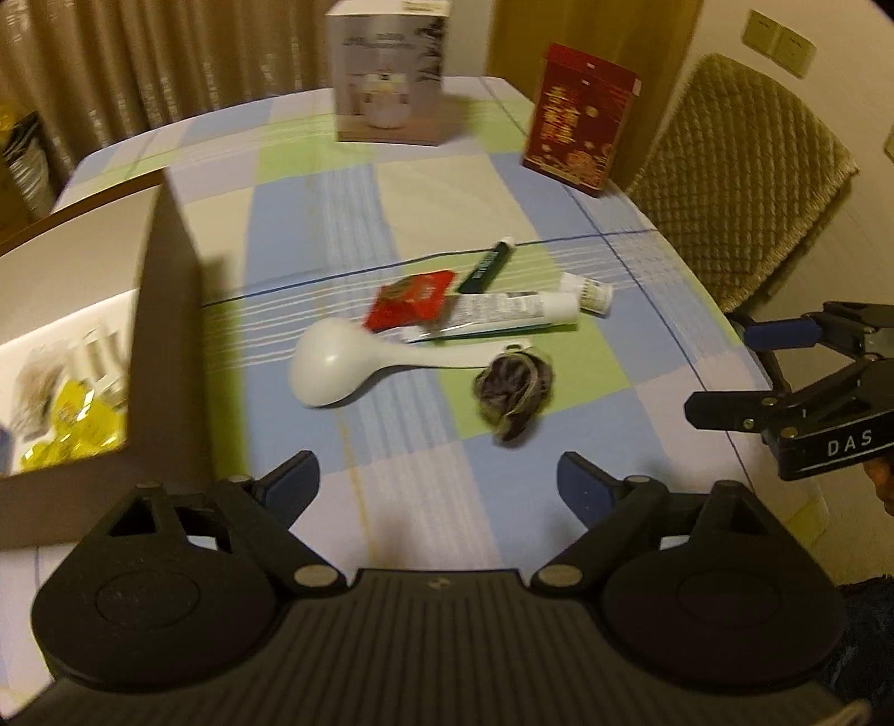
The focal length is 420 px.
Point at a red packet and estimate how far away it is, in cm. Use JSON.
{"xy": [411, 301], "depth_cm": 30.0}
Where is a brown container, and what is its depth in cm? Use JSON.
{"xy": [91, 240], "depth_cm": 26.6}
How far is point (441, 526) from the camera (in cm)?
25.0
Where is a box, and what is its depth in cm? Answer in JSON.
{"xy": [386, 46], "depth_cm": 37.6}
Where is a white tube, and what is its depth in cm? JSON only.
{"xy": [491, 311], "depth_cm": 32.6}
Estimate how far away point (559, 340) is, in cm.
33.9
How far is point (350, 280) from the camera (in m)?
0.359
